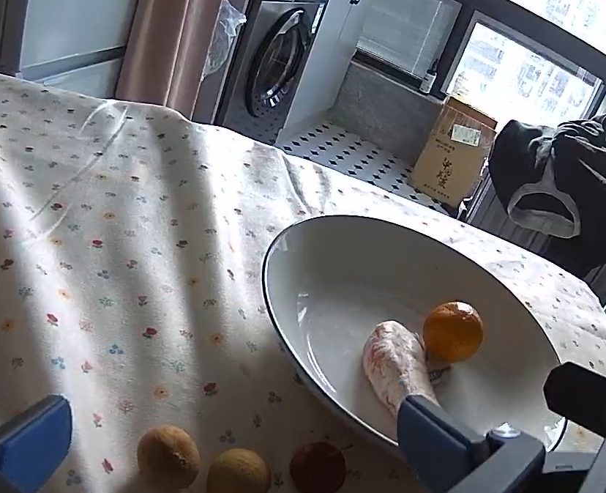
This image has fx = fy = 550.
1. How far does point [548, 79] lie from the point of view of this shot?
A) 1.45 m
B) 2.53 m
B
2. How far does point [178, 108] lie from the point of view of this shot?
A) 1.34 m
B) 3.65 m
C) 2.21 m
A
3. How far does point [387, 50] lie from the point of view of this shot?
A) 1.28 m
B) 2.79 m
B
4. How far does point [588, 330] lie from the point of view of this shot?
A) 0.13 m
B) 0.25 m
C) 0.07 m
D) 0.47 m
D
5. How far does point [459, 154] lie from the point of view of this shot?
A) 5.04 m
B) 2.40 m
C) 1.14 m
B
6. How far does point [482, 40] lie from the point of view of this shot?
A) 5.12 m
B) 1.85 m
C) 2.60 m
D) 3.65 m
C
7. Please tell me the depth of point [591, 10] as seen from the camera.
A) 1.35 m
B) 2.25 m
B
